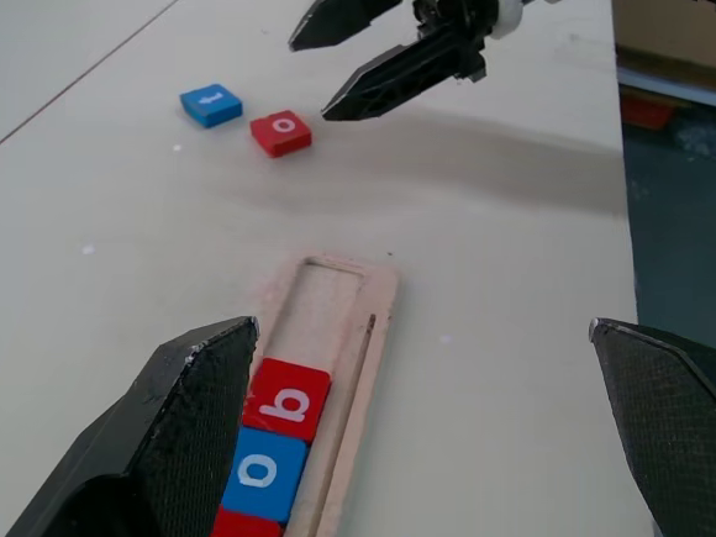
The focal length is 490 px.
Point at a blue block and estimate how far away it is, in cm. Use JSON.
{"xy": [262, 487], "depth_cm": 17.8}
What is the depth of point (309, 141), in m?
0.307
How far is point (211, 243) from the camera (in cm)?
25.3
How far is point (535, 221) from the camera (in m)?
0.291
